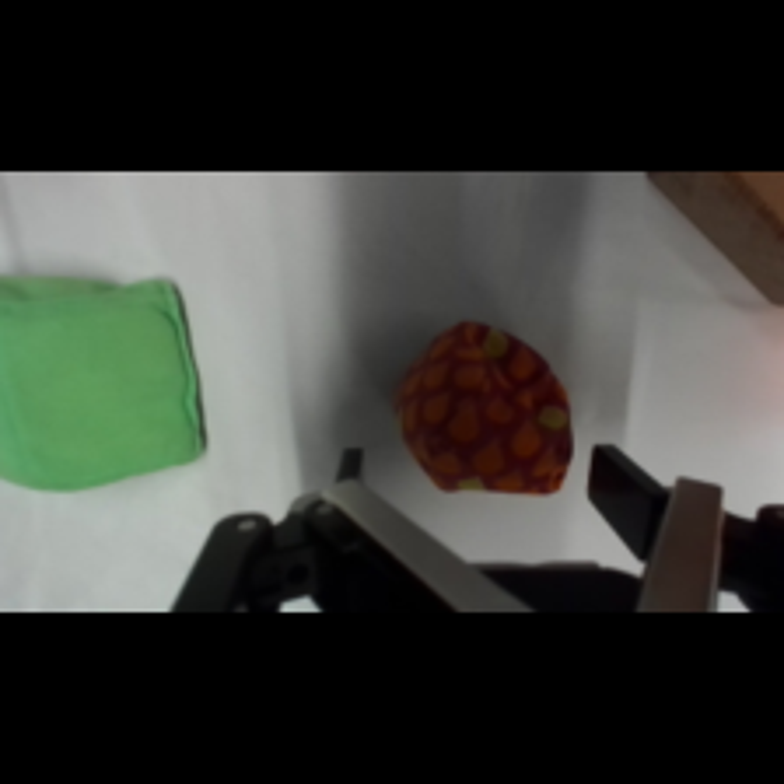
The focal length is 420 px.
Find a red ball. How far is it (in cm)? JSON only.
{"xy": [484, 407], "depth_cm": 15.1}
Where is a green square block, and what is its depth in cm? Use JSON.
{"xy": [96, 383], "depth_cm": 16.8}
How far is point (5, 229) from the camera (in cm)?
18.0
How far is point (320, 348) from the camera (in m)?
0.193
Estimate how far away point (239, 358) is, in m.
0.195
